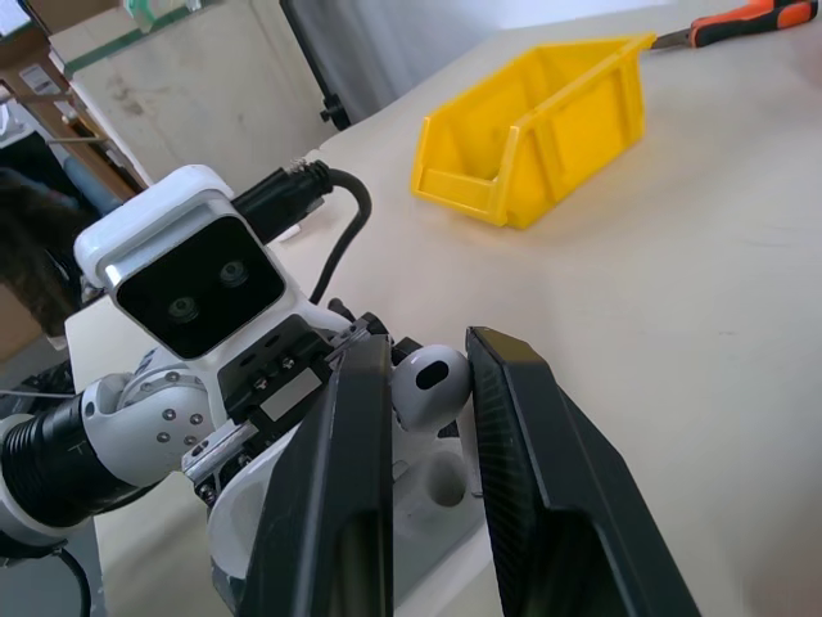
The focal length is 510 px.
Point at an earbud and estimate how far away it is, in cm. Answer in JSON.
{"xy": [432, 379], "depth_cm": 8.9}
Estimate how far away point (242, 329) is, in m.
0.163
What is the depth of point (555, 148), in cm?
36.1
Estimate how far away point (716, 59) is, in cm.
46.8
